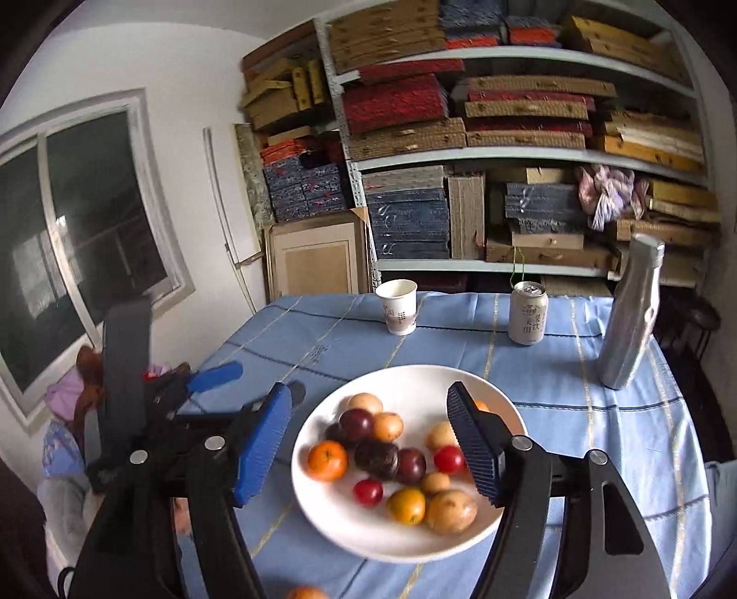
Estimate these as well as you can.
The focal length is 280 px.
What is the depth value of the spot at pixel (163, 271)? 115.5 cm
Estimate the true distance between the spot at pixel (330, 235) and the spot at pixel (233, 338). 90.7 cm
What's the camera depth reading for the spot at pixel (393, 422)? 31.0 cm
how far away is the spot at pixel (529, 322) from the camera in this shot 39.3 cm
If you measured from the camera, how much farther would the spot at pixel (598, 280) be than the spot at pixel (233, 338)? 43.0 cm
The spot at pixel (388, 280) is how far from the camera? 154.0 cm
